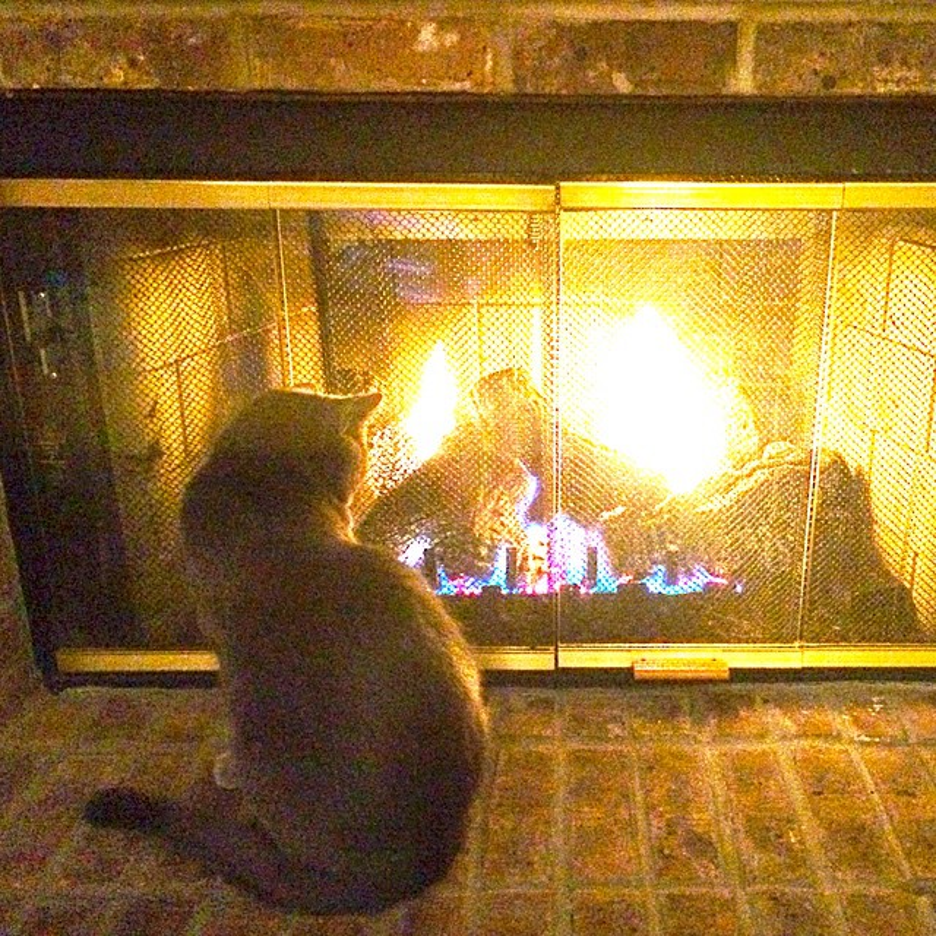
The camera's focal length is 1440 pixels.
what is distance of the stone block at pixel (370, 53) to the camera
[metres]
1.13 m

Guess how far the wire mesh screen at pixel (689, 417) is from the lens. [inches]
53 in

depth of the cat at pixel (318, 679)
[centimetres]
101 cm

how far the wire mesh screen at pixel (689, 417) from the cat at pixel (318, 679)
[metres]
0.49 m

